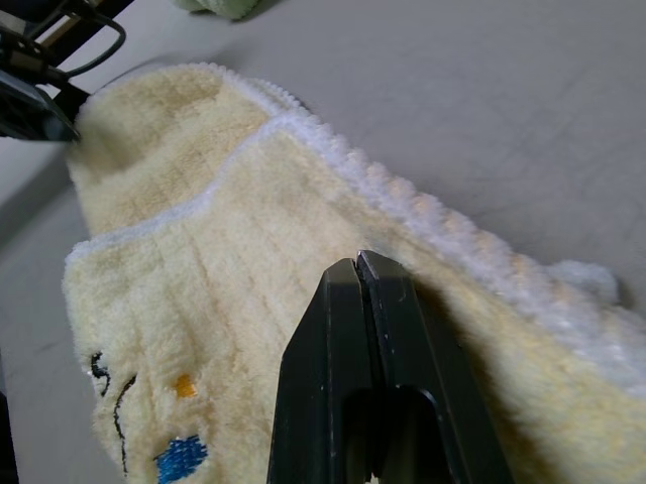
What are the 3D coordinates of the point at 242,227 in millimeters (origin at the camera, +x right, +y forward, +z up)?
(-23, 123, 4)

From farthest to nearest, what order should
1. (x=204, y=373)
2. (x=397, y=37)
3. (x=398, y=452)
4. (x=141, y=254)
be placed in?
(x=397, y=37), (x=141, y=254), (x=204, y=373), (x=398, y=452)

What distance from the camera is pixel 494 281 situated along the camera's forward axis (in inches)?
2.94

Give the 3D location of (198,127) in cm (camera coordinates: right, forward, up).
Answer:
(-5.7, 18.9, 5.4)

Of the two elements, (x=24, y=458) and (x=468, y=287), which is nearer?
(x=468, y=287)

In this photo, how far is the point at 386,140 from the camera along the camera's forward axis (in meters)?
0.154

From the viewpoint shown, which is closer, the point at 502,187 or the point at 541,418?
the point at 541,418

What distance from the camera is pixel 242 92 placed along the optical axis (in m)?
0.188

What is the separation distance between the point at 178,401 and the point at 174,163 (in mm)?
116

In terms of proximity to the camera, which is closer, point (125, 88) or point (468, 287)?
point (468, 287)

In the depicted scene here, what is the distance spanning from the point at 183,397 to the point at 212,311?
2.3cm

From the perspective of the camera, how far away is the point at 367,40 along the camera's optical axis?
0.652 ft

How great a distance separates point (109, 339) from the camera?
109mm

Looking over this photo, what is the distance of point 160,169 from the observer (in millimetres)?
180

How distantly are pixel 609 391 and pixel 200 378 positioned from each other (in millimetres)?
81

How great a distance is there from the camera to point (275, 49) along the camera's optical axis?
0.238 metres

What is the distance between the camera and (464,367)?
0.061 metres

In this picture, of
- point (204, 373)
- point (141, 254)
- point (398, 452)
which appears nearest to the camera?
point (398, 452)

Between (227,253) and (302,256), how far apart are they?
0.085ft

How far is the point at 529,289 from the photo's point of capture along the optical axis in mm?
72

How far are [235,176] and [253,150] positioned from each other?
0.011m

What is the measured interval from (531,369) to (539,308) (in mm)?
11

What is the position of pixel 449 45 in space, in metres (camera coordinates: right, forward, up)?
(0.056, 0.169, 0.084)
